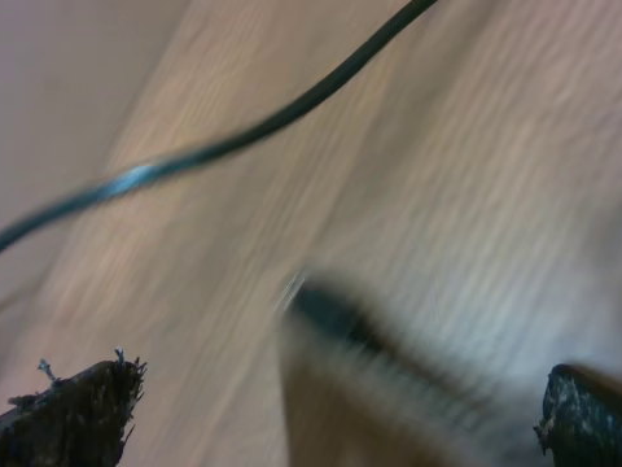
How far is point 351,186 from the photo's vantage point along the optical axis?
14.6cm

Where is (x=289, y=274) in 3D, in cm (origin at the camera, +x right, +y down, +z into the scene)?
(-0.7, 1.5, 15.3)

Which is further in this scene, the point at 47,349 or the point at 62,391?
the point at 47,349

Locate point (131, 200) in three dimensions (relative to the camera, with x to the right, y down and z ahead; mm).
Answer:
(-95, -18, 231)

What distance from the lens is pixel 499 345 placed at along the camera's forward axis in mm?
105

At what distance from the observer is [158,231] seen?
8.22 inches

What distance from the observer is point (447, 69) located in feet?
0.445

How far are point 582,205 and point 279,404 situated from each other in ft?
0.358

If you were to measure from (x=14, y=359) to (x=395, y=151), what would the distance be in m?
0.256

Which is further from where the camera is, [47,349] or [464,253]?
[47,349]

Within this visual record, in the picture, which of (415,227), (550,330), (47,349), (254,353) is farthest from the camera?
(47,349)

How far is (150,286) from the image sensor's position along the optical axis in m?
0.201

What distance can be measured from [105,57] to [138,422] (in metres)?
0.194

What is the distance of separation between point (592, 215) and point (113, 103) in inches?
9.96

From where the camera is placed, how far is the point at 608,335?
0.299 ft

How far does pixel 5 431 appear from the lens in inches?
2.58

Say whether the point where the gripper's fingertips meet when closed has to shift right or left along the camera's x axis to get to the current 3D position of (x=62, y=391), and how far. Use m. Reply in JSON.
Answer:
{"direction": "left", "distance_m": 0.051}

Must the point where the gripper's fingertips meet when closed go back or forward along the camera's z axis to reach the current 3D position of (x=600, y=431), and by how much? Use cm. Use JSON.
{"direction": "back", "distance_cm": 2.3}

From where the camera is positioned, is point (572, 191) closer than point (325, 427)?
Yes

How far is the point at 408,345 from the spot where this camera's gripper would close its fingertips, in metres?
0.033

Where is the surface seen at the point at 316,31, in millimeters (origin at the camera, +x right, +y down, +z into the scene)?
(3, -86, 179)

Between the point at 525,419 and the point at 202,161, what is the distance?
0.547ft

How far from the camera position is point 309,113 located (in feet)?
0.555

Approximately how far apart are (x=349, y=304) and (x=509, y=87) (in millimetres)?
83

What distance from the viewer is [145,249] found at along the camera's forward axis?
0.694ft

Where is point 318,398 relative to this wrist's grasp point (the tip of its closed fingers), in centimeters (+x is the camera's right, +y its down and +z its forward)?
(-0.5, 1.8, 3.8)

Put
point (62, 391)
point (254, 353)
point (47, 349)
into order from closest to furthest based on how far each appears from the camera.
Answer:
point (62, 391) → point (254, 353) → point (47, 349)
